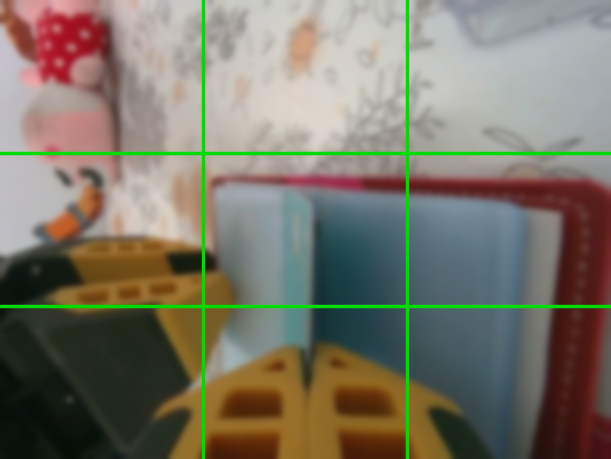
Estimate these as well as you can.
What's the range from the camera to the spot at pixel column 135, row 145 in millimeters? 355 millimeters.
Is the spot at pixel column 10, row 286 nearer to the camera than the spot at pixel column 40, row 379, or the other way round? The spot at pixel column 40, row 379.
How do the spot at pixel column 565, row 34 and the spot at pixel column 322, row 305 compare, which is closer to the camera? The spot at pixel column 565, row 34.
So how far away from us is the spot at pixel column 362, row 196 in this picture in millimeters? 104 millimeters.
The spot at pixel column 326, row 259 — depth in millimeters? 119 millimeters.
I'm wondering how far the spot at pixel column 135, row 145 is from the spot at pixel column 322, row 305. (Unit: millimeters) 306 millimeters.
